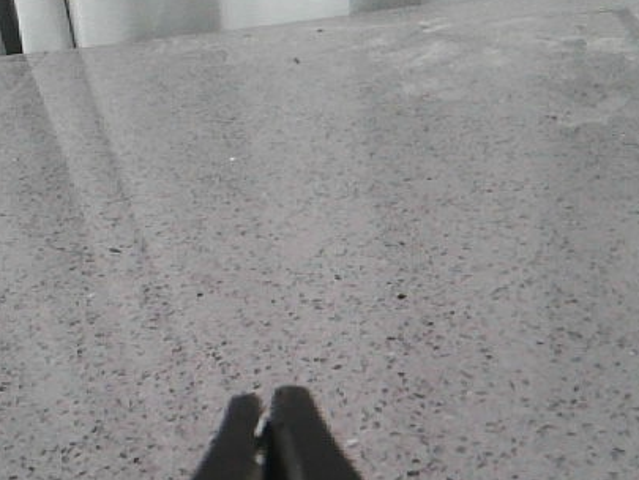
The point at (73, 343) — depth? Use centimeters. Somewhere near 27.0 cm.
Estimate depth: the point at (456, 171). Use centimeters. I'd estimate 36.2 cm.
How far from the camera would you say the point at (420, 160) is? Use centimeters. Roughly 37.7 cm.
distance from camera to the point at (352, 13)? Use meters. 0.642 m from the camera.
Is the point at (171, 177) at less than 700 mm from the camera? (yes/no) Yes.
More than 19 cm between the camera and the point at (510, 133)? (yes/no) Yes.
